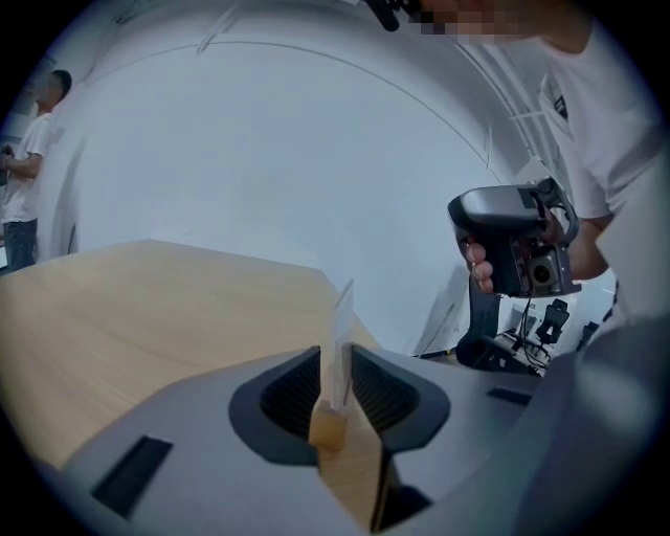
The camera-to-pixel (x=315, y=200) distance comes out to 0.756 meters.
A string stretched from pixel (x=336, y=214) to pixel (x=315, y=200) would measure 0.129 meters.
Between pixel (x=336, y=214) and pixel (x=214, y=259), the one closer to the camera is pixel (x=214, y=259).
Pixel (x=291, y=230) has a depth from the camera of 0.764 meters.
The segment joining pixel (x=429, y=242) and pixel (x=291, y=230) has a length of 0.923 meters.
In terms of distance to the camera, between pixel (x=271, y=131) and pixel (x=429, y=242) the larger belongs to pixel (x=429, y=242).
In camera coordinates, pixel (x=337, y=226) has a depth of 0.821 meters.
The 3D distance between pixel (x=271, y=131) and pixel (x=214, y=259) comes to 0.667 meters.
